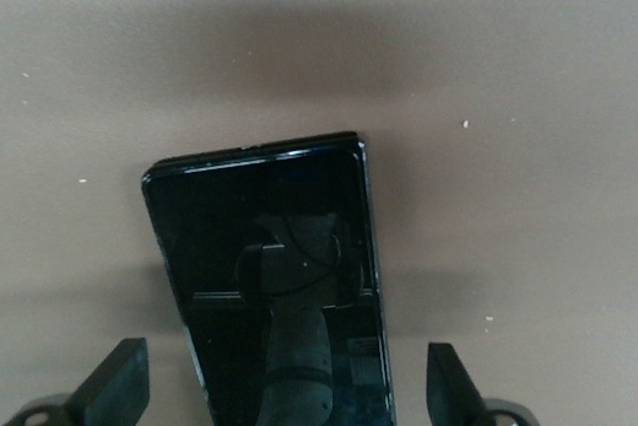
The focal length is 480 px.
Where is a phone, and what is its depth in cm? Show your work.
Position in the image: (264, 227)
Edge pixels: (183, 322), (381, 300)
Span in pixels = sqrt((381 - 183)^2 + (322 - 300)^2) = 199 px
True span: about 7.1 cm
Depth = focal length * true span / span in pixels = 480 * 7.1 / 199 = 17.1 cm
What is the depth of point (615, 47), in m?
0.145
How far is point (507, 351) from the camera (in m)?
0.189
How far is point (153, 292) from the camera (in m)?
0.173
